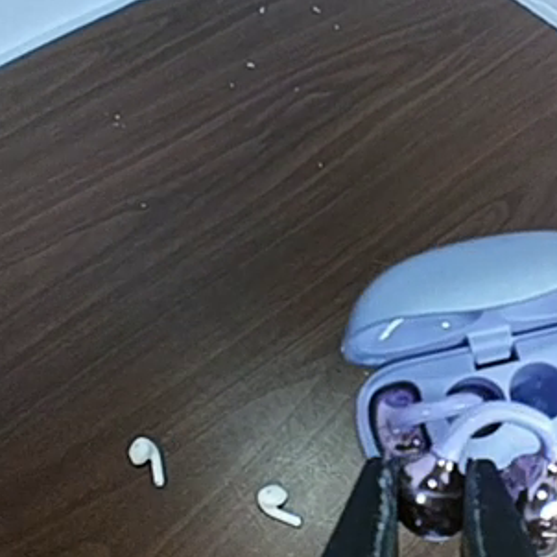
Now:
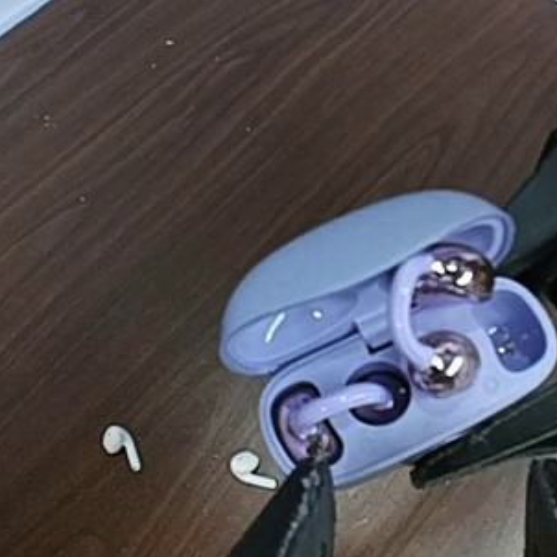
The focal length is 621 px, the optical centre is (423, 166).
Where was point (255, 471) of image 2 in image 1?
[281, 506]
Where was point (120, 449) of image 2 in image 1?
[146, 461]
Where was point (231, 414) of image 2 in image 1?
[265, 445]
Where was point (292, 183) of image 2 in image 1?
[358, 225]
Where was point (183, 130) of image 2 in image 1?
[255, 154]
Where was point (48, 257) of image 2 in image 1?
[100, 256]
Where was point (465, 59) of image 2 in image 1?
[540, 129]
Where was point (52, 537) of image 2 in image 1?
[59, 536]
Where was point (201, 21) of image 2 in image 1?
[285, 49]
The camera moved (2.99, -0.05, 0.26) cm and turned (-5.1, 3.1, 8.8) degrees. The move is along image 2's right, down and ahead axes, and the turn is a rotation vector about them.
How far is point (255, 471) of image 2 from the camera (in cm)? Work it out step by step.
Match in image 1: (281, 506)
Lens distortion: too large to triangulate
Depth ≈ 34.4 cm
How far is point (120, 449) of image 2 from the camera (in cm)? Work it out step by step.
Match in image 1: (146, 461)
Lens distortion: too large to triangulate
Depth ≈ 33.7 cm
